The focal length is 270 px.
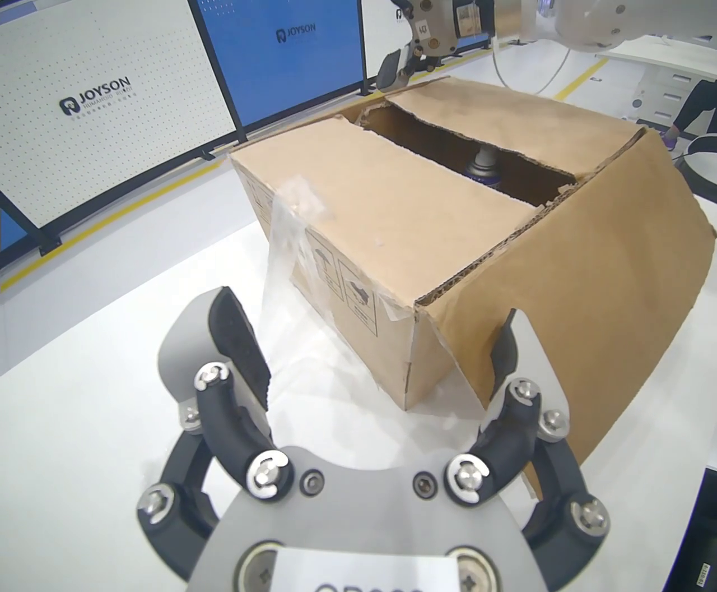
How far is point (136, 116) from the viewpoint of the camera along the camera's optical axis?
1578 mm

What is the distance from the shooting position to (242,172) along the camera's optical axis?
0.770 feet

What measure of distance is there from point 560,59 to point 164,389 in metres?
5.492

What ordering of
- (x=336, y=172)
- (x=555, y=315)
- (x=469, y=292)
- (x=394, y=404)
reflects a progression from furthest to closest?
(x=394, y=404), (x=336, y=172), (x=555, y=315), (x=469, y=292)

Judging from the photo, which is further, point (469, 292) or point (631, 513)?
point (631, 513)

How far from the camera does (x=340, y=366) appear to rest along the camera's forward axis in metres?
0.278

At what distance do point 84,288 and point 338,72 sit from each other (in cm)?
268.0

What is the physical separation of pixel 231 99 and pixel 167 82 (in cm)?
43.6

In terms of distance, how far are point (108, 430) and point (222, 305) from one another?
28.8 centimetres

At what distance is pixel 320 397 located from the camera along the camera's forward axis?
0.850 ft

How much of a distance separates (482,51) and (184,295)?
548.0 cm

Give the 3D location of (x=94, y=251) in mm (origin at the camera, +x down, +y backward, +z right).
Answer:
(-253, -1426, -1534)

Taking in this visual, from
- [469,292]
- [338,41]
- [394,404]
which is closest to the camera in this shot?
[469,292]

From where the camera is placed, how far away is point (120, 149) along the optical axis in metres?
1.593

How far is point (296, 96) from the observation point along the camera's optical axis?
2.302 m

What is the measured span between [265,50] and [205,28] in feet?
1.479

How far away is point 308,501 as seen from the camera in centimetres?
5.6

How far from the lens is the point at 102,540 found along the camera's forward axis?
194 mm

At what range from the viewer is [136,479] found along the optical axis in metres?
0.224

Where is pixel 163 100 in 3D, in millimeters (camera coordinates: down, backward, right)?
(-1276, -1637, -1325)

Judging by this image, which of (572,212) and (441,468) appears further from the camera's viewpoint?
(572,212)

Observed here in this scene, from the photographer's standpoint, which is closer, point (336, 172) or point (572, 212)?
point (572, 212)

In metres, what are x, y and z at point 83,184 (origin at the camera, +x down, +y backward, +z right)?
(-0.688, -1.526, -1.749)
